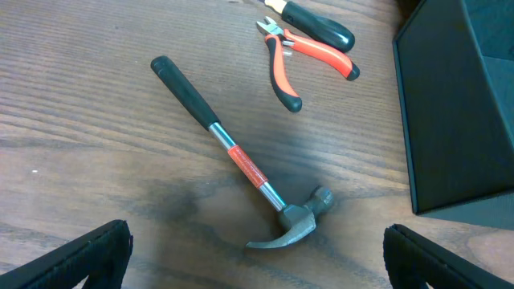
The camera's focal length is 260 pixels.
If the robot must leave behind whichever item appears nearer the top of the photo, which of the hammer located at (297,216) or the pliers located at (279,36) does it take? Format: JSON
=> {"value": "the hammer"}
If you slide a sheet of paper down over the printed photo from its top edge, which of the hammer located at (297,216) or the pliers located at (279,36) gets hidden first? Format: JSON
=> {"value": "the pliers"}
